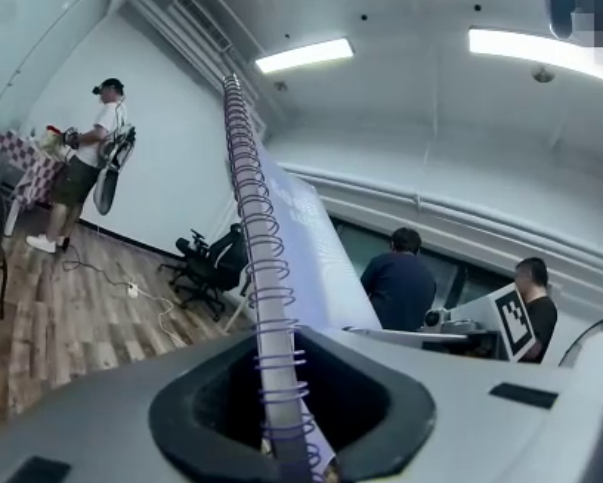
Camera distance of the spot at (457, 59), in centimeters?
Roughly 156.3 cm.
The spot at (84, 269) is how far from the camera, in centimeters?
Roughly 148.8 cm from the viewpoint.
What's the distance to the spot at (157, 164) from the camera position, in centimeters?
It's 262.7 cm away.
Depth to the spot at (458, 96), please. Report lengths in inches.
Roughly 76.2 in.
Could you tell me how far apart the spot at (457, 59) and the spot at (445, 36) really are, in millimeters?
I'd say 279 mm.
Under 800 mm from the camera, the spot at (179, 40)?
No
